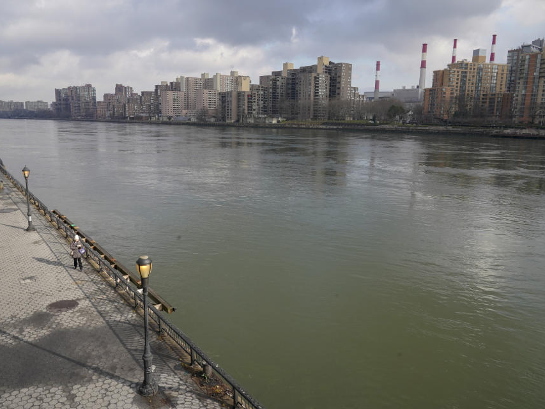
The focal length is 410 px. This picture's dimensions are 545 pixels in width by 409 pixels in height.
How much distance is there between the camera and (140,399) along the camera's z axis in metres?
7.73

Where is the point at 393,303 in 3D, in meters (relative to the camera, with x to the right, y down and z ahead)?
(4.26, 3.47, 14.40)

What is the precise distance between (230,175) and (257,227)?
2021 cm

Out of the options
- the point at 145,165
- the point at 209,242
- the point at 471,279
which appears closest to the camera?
the point at 471,279

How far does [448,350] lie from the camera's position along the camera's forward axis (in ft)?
38.2

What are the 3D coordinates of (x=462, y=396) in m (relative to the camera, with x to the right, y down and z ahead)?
(4.58, 4.62, 9.87)

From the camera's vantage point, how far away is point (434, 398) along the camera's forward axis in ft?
32.2

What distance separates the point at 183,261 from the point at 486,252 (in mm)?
14286

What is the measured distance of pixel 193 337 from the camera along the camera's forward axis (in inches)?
468

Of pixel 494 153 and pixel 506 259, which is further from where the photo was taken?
pixel 494 153

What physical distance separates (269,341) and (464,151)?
241 ft

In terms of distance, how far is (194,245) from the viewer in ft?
64.2

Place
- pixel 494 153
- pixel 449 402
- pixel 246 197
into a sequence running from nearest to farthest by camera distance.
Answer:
pixel 449 402 → pixel 246 197 → pixel 494 153

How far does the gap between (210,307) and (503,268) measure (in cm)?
1280

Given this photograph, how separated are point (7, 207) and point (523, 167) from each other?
5734cm

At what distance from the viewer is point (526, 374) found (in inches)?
422

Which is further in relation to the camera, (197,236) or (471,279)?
(197,236)

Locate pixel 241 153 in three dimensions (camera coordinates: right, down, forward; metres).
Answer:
(-5.19, -8.50, 67.59)

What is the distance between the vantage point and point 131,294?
39.4 ft

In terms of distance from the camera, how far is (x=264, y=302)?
558 inches

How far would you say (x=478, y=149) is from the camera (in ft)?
261

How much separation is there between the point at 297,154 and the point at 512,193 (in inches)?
1362
